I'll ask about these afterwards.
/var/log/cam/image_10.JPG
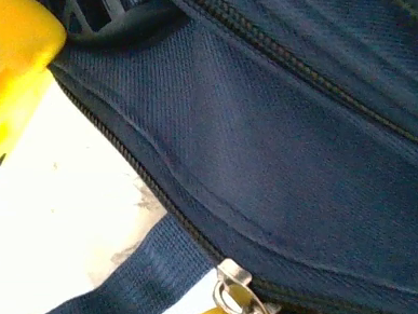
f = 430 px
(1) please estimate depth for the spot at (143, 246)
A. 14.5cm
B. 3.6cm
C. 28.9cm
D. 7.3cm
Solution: A. 14.5cm
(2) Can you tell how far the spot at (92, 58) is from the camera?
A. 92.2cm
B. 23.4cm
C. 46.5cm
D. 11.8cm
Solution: D. 11.8cm
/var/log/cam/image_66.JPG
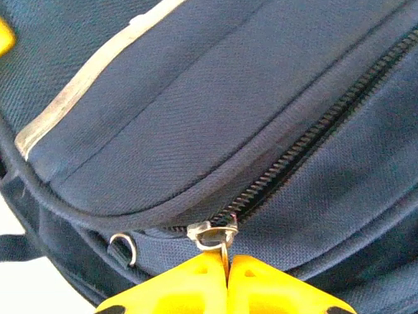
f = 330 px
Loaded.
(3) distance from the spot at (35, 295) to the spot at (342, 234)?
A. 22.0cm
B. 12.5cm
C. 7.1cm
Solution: A. 22.0cm
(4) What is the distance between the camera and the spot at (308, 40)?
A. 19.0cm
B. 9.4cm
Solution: B. 9.4cm
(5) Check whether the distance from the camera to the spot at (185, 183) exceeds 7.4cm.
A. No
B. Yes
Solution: B. Yes
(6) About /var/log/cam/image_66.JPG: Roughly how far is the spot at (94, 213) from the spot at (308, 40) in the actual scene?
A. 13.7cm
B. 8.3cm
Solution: B. 8.3cm
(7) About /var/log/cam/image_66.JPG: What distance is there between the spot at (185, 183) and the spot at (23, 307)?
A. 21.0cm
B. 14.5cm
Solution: A. 21.0cm
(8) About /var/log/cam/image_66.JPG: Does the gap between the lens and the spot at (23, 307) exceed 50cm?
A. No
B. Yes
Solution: A. No
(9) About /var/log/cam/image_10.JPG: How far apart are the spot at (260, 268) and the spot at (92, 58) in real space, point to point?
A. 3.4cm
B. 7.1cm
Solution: B. 7.1cm
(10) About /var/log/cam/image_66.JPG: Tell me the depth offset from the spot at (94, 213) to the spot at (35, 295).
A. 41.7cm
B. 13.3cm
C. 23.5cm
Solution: B. 13.3cm
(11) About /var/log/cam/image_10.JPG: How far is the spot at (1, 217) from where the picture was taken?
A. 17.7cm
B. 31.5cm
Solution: A. 17.7cm
